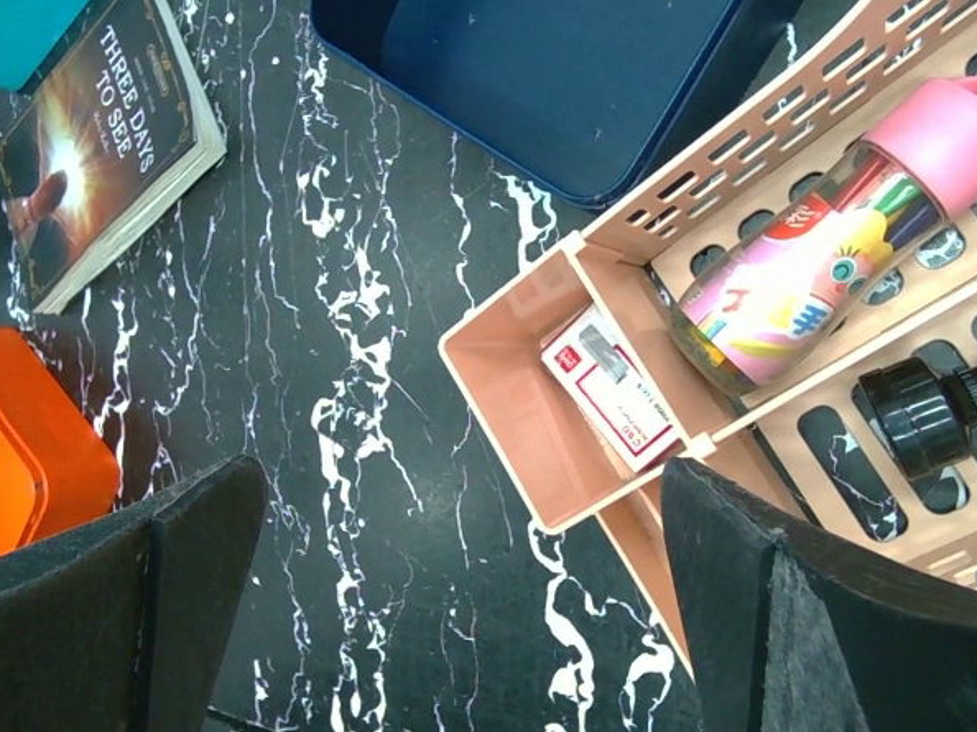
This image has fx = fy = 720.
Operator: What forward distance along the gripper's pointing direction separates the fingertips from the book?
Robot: Roughly 34.6 cm.
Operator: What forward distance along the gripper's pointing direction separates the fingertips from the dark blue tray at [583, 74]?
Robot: Roughly 23.5 cm.
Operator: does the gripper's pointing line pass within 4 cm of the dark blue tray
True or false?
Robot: False.
